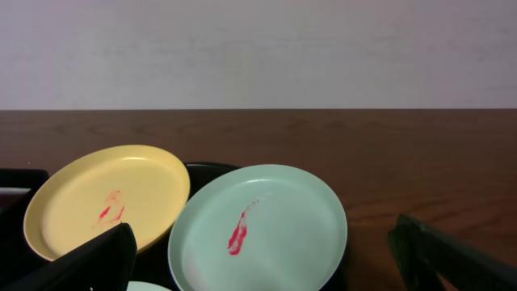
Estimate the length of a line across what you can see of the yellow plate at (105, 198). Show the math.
Physical size ~ 17.8 cm
Edge pixels: (28, 208), (188, 193)
Apparent size = sqrt((188 - 28)**2 + (208 - 193)**2) = 161 px
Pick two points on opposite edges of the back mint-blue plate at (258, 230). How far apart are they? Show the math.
Physical size ~ 17.8 cm
Edge pixels: (173, 227), (346, 227)
Apparent size = 346 - 173 = 173 px
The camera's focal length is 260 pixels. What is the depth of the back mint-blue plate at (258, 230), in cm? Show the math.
Distance = focal length * physical size / apparent size = 260 * 17.8 / 173 = 26.8 cm
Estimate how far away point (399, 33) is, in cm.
50.1
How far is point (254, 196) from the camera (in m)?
0.32
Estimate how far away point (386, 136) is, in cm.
46.8
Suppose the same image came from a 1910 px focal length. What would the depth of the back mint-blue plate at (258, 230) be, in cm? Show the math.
Distance = focal length * physical size / apparent size = 1910 * 17.8 / 173 = 196.5 cm
